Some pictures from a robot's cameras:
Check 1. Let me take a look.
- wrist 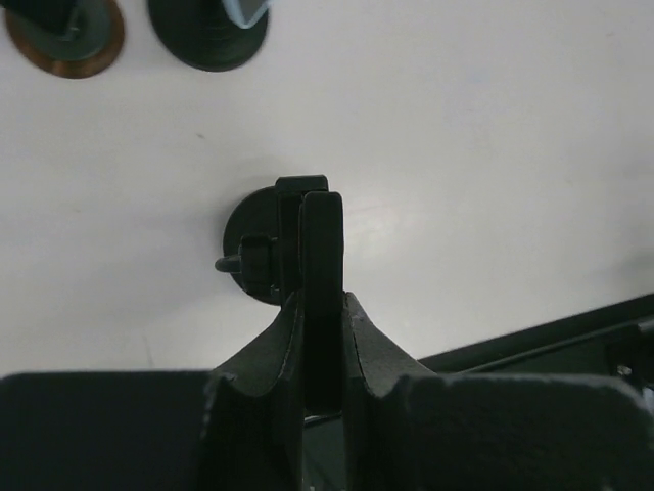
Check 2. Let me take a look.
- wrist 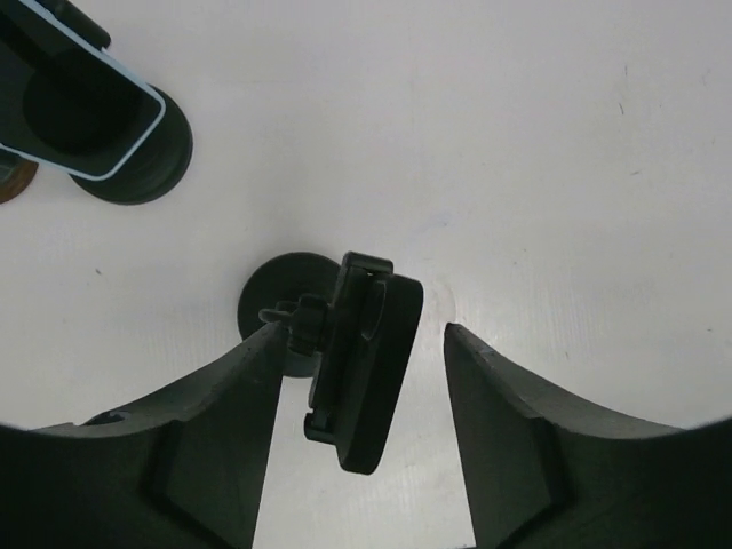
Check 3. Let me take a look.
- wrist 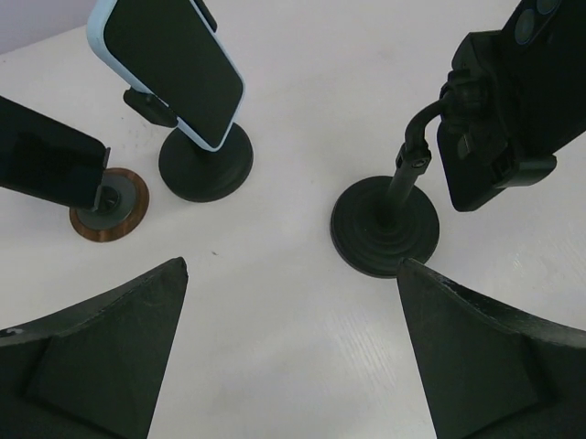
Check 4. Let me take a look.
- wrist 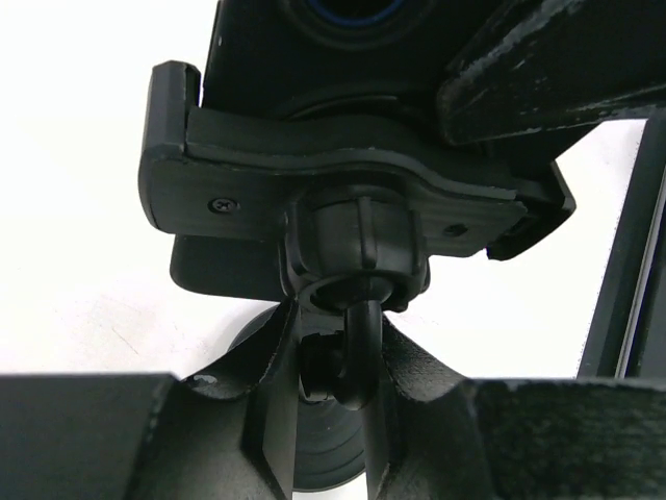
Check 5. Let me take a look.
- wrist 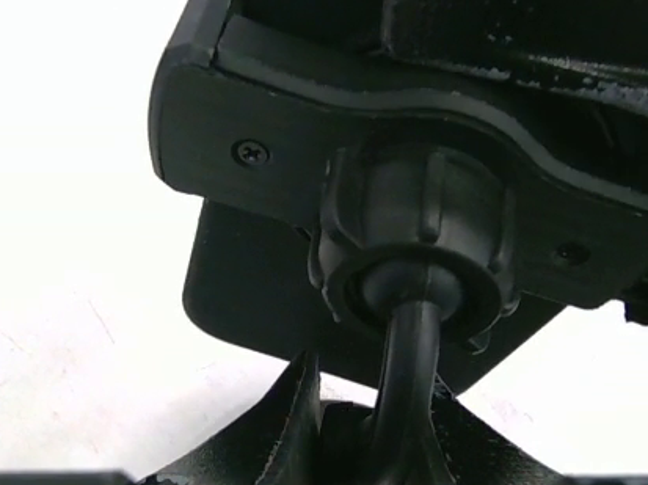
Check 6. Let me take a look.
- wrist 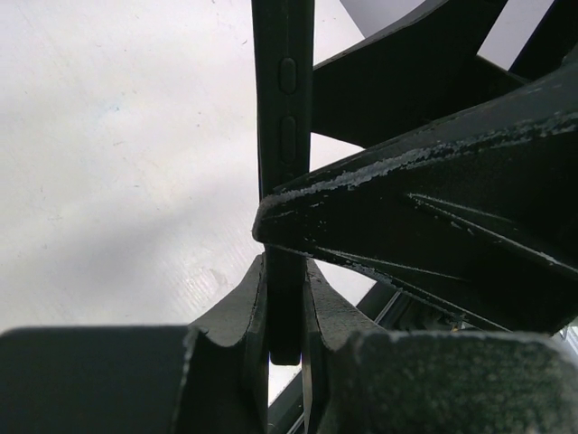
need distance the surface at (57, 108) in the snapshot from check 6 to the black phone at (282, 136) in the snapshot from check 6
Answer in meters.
0.304 meters
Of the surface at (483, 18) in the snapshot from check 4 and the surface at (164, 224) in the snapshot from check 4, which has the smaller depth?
the surface at (483, 18) in the snapshot from check 4
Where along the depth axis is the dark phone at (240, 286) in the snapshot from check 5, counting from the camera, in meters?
0.151 meters
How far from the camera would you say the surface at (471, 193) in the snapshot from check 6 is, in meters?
0.082 meters
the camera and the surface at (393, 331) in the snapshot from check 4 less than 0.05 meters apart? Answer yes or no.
no
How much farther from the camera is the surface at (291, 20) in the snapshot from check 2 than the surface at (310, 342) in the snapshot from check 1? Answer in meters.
0.308 meters
